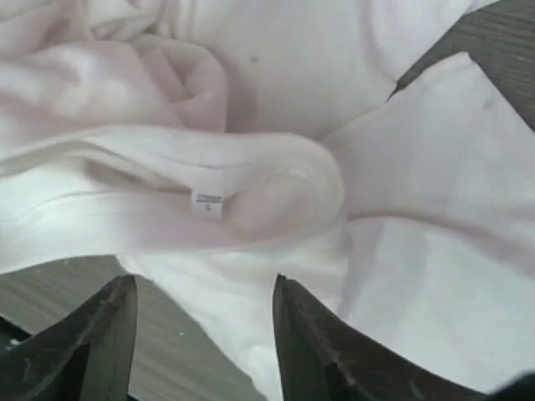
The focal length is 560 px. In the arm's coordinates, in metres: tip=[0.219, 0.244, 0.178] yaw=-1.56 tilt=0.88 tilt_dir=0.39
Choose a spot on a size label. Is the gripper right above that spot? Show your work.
Size label: pixel (205, 202)
Where the gripper would land: (296, 249)
Error right in the picture ≈ -0.035 m
Error up in the picture ≈ 0.019 m
Picture right, in the arm's axes = (cos(yaw), sin(yaw)) = (cos(-1.56), sin(-1.56)) = (0.011, -1.000)
Picture up, in the arm's axes = (-sin(yaw), cos(yaw)) = (1.000, 0.011)
Move = error right × picture right + error up × picture up = -0.035 × (0.011, -1.000) + 0.019 × (1.000, 0.011) = (0.019, 0.035) m
New position = tip + move = (0.219, 0.244) + (0.019, 0.035) = (0.238, 0.279) m
Length of the move = √(0.019² + 0.035²) = 0.040 m
Lined up (within 0.02 m)? 0.040 ≥ 0.02, so no
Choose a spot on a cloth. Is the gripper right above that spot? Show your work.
Cloth: pixel (167, 102)
Where the gripper would land: (296, 249)
Error right in the picture ≈ -0.057 m
Error up in the picture ≈ 0.064 m
Picture right, in the arm's axes = (cos(yaw), sin(yaw)) = (cos(-1.56), sin(-1.56)) = (0.011, -1.000)
Picture up, in the arm's axes = (-sin(yaw), cos(yaw)) = (1.000, 0.011)
Move = error right × picture right + error up × picture up = -0.057 × (0.011, -1.000) + 0.064 × (1.000, 0.011) = (0.063, 0.058) m
New position = tip + move = (0.219, 0.244) + (0.063, 0.058) = (0.282, 0.302) m
Length of the move = √(0.063² + 0.058²) = 0.086 m
Lined up (within 0.02 m)? 0.086 ≥ 0.02, so no
